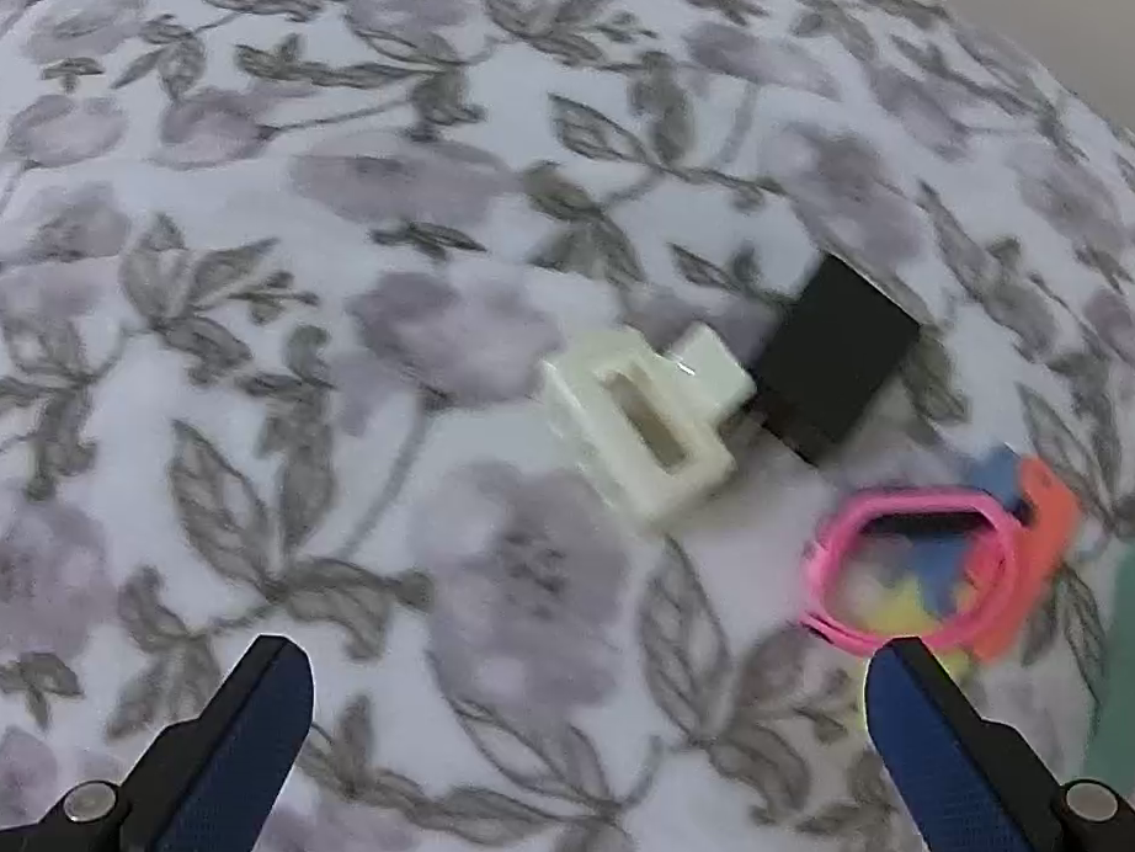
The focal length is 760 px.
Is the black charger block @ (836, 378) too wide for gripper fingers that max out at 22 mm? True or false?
True.
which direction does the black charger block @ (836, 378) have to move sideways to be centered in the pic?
Left.
